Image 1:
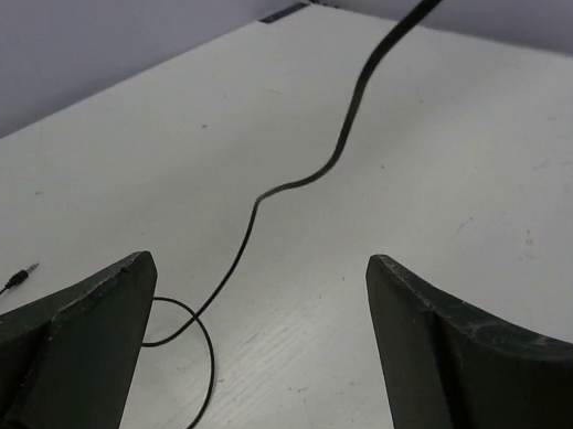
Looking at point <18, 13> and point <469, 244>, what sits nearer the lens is point <469, 244>.
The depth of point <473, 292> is 13 inches.
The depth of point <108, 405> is 4 inches.
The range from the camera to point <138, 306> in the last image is 5 inches.
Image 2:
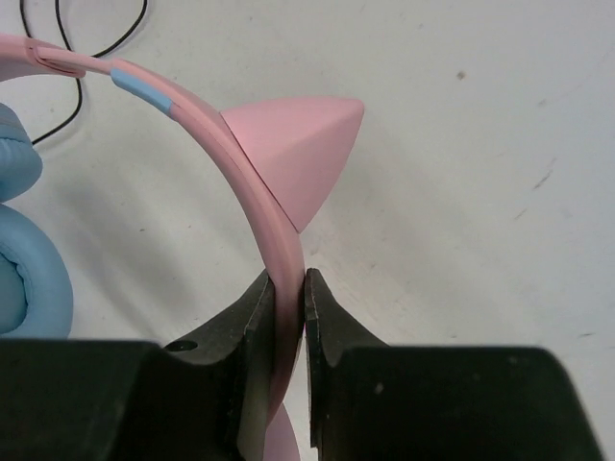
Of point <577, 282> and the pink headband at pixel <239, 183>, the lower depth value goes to the pink headband at pixel <239, 183>.
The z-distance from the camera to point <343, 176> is 12 inches.
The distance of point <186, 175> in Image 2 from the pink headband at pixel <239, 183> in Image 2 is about 8 inches.
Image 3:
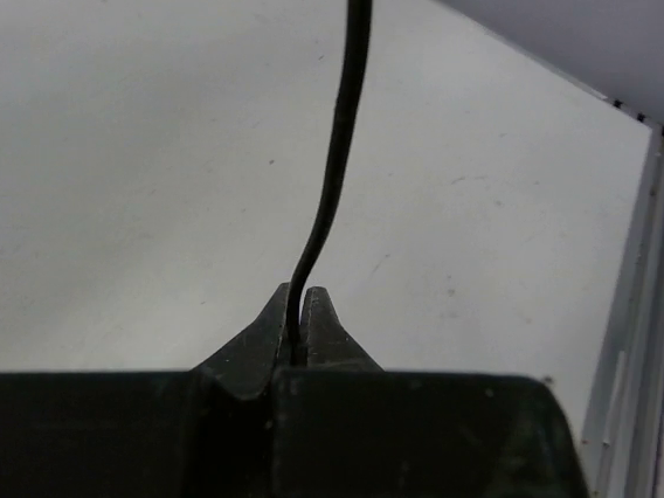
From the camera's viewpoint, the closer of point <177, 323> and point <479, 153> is point <177, 323>.
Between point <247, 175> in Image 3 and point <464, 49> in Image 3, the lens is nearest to point <247, 175> in Image 3.
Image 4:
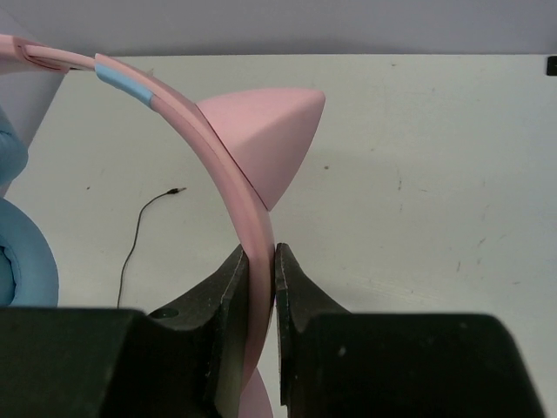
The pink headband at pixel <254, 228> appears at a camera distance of 5 inches.
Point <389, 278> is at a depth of 18 inches.
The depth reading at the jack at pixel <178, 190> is 24 inches.
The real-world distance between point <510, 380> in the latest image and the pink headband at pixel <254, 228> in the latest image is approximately 4 inches.
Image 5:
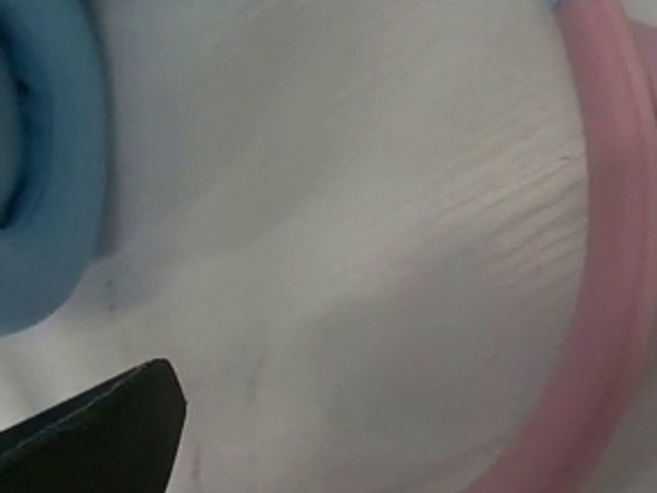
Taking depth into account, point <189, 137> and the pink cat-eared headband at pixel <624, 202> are 4 inches apart.
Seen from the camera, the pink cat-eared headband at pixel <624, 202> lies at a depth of 6 inches.
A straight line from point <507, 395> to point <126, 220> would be 4 inches long.
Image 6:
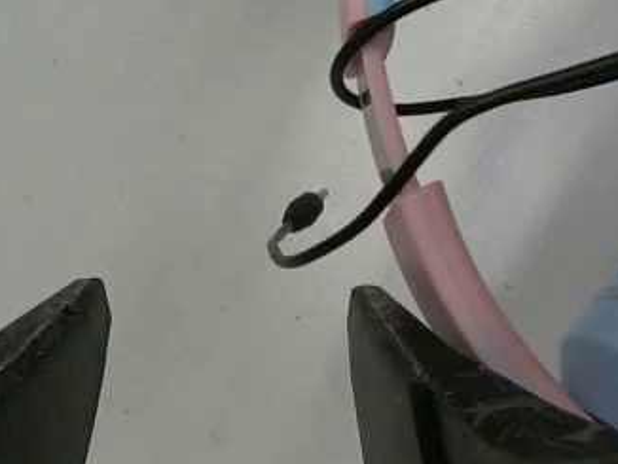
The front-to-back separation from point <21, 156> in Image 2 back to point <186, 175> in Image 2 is 6 inches.
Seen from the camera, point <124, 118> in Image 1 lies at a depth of 23 inches.
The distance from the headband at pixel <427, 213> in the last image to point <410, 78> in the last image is 8 inches.
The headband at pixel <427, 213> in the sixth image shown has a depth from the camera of 5 inches.
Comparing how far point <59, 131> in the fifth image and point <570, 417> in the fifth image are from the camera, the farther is point <59, 131> in the fifth image.
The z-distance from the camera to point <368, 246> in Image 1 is 15 inches.
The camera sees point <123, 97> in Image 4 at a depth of 29 inches.
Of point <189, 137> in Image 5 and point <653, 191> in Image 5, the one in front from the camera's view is point <653, 191> in Image 5.
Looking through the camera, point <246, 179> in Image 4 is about 5 inches away.
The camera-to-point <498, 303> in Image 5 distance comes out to 7 inches.
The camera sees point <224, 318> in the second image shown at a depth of 4 inches.
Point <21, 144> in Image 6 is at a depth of 14 inches.
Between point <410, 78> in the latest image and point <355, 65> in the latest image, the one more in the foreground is point <355, 65> in the latest image.
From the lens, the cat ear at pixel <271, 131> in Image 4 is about 5 inches away.
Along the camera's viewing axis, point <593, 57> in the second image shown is 14 inches out.
